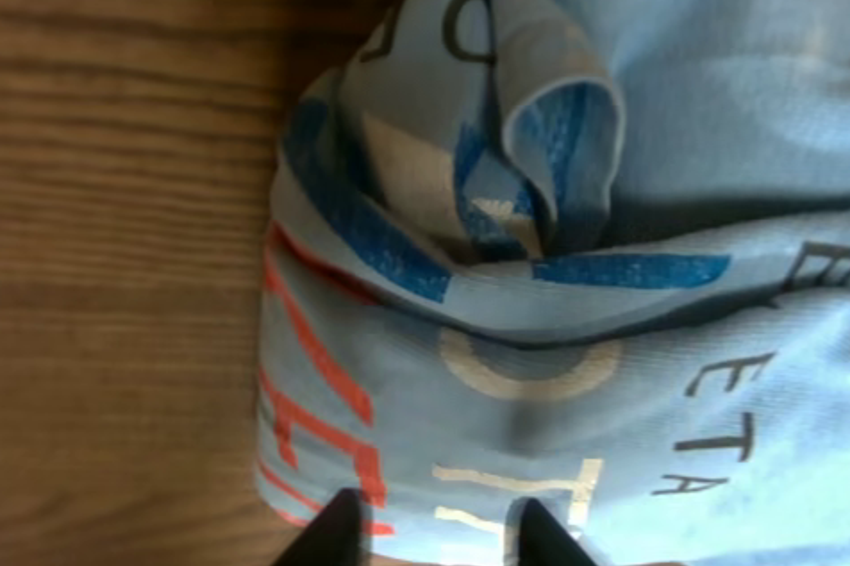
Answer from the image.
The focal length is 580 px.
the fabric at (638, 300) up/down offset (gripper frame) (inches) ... 1.4 up
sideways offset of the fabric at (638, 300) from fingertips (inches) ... 1.2 to the right
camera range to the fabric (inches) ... 3.5
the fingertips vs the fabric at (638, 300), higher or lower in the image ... lower
